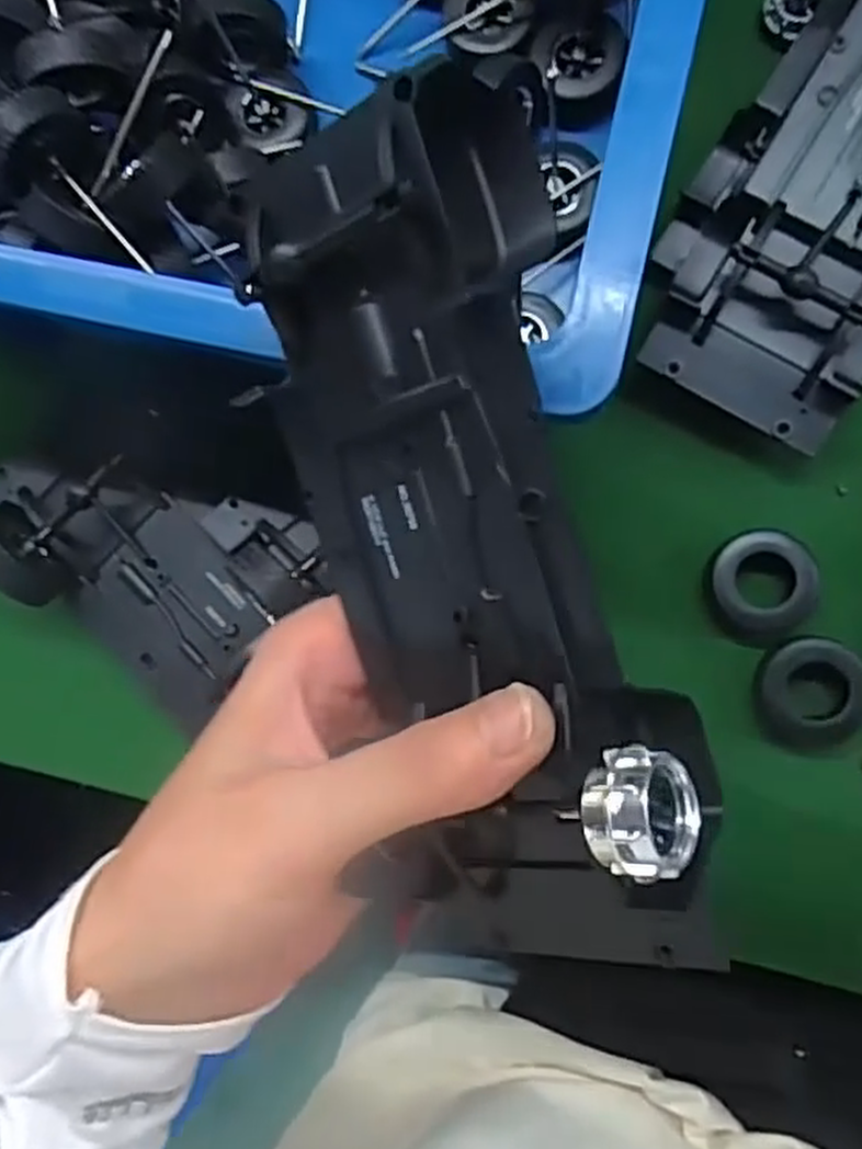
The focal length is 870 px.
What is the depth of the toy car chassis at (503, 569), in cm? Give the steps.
Opposite edges: (367, 96), (617, 963)
Actual size ~ 20.0 cm
Size in pixels = sqrt((617 - 367)**2 + (963 - 96)**2) = 902 px
Distance from the camera = focal length * actual size / size in pixels = 870 * 20.0 / 902 = 19.3 cm
